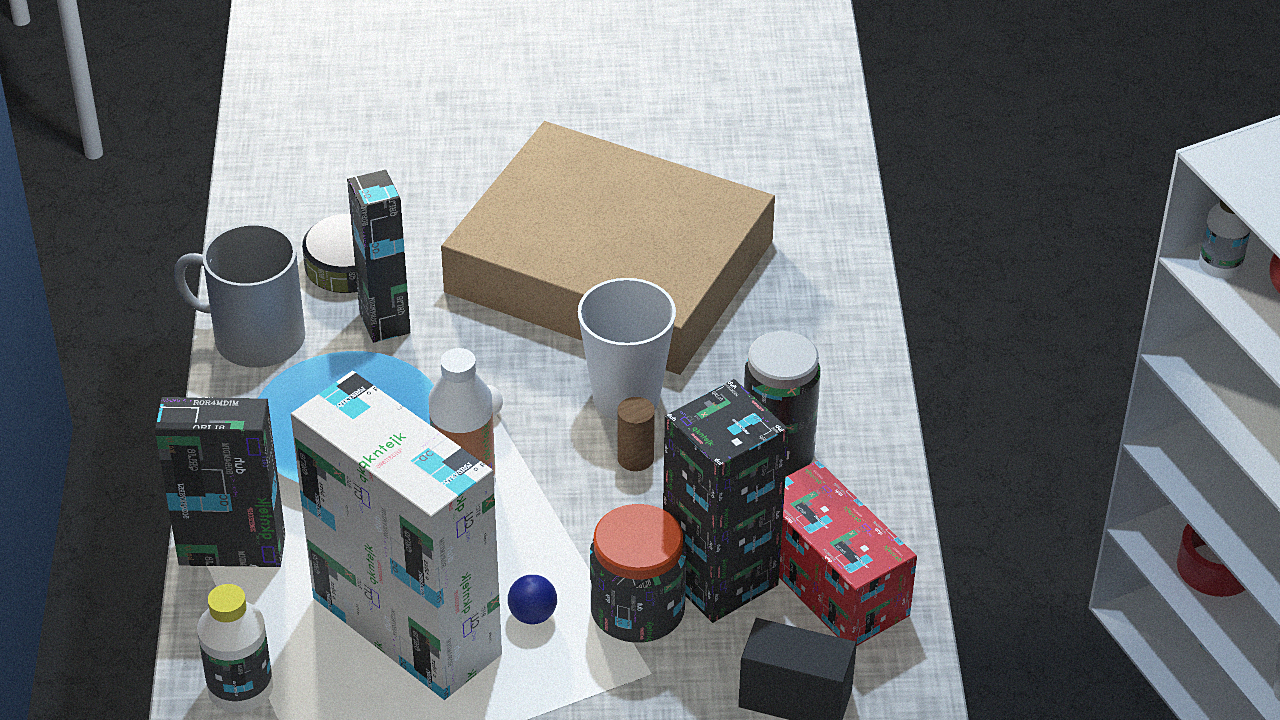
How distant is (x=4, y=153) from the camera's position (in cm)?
329.2

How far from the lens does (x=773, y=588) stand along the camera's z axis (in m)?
2.31

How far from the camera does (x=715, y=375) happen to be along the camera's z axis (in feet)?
8.18

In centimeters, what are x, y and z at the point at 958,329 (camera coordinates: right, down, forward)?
(46.5, -4.5, 386.9)

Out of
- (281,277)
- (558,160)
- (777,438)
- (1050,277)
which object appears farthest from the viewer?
(1050,277)

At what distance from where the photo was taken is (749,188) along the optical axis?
2.59 metres

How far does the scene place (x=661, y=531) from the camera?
2222 millimetres

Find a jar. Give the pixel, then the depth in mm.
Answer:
[638, 573], 2196 mm

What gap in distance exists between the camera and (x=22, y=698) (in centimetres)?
332.2

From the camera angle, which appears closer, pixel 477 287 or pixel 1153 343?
pixel 477 287

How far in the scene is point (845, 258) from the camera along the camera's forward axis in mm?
2613

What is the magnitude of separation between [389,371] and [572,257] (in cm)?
20.7

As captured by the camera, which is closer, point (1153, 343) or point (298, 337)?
point (298, 337)

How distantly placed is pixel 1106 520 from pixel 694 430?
4.353 ft

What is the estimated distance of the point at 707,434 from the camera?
7.103ft

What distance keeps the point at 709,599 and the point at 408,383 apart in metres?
0.39

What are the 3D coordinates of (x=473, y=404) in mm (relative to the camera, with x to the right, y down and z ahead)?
(-145, 39, 2300)

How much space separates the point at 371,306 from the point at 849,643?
1.961ft

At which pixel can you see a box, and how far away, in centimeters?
(843, 557), 222.7 centimeters
